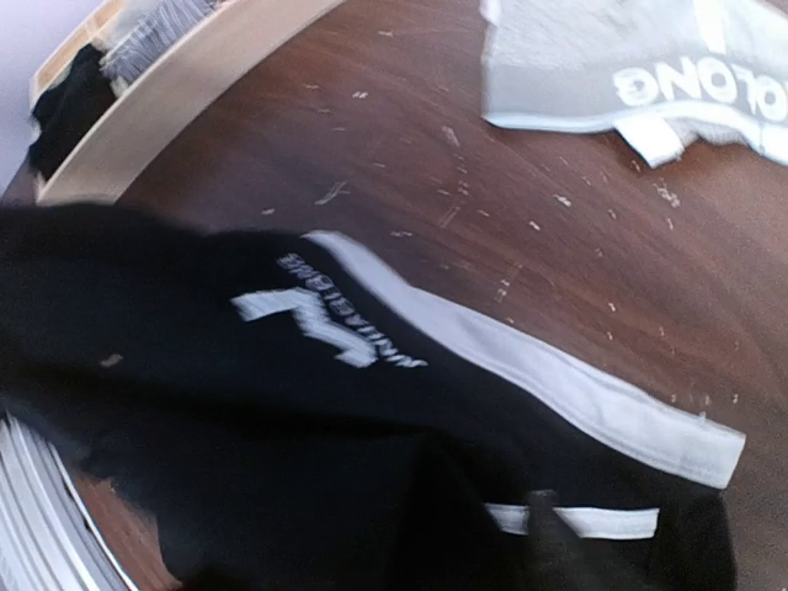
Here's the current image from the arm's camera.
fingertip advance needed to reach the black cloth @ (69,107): 18.0 cm
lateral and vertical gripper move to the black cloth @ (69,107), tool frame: left: 23.3 cm, up: 12.3 cm
